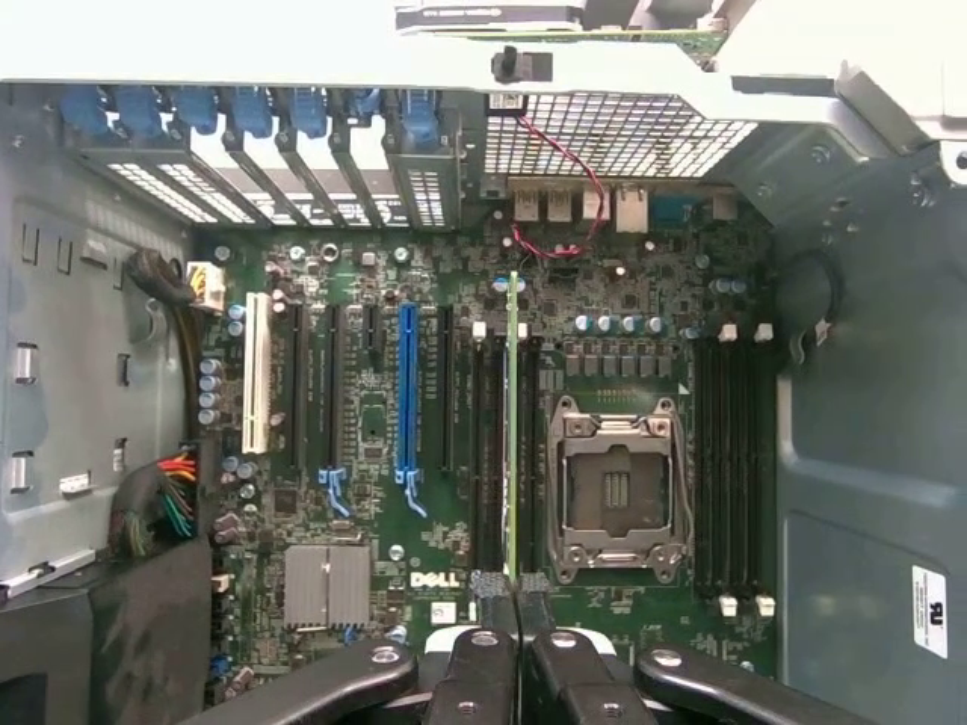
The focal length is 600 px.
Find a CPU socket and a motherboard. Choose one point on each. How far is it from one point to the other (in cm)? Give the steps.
CPU socket: at (615, 472), depth ≈ 33.0 cm
Motherboard: at (461, 404), depth ≈ 33.2 cm
Difference in the image plane ≈ 9.3 cm
Depth difference = 33.2 − 33.0 = 0.2 cm
Distance = √(difference in the image plane² + depth difference²) = √(9.3² + 0.2²) = 9.3 cm
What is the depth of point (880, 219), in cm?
25.0
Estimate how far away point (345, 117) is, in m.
0.226
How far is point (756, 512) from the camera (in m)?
0.332
